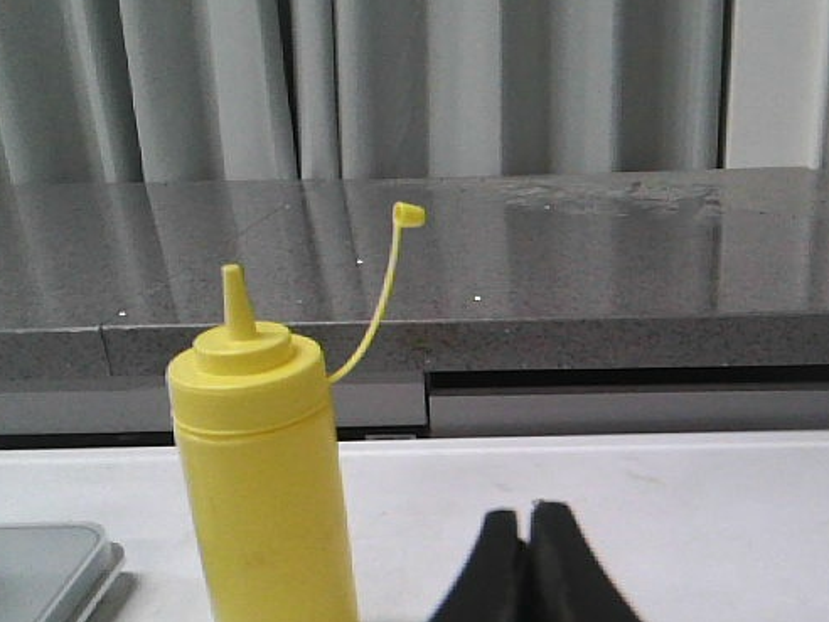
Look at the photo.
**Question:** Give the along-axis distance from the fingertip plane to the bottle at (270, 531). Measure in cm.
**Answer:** 19.1cm

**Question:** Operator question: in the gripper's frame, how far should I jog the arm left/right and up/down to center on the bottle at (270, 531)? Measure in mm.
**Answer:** 108mm left, then 120mm down

